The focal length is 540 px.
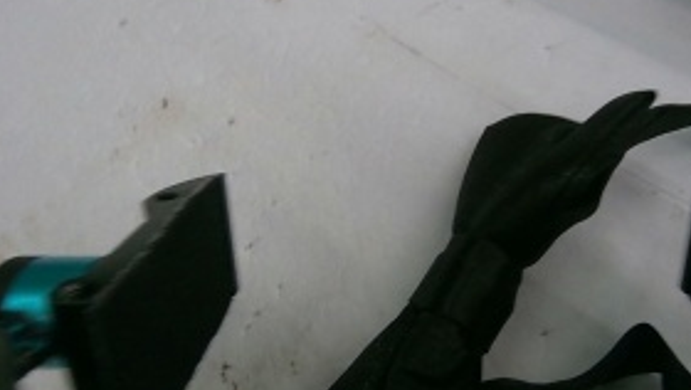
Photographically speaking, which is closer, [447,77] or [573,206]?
[573,206]

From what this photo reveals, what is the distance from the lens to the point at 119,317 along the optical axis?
65 millimetres

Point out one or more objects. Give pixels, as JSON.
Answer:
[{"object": "black bow tie", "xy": [521, 218]}]

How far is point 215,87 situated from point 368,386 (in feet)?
0.317

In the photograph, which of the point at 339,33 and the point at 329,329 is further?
the point at 339,33

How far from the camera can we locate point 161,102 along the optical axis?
0.150 metres

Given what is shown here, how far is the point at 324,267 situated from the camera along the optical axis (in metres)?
0.120

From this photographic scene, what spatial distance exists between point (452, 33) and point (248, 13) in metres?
0.061

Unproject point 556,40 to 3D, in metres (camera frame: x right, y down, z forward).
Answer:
(0.057, -0.042, 0.139)

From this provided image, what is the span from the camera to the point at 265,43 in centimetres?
15.4

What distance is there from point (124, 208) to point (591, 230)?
10.9cm

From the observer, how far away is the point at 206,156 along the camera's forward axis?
139 millimetres

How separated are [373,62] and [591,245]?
7.3 centimetres

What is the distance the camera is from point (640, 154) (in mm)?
120

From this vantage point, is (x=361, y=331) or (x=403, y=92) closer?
(x=361, y=331)

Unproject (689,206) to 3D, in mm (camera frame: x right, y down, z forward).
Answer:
(77, 3, 112)

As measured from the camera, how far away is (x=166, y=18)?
165 millimetres

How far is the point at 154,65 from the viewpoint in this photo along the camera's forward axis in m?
0.156
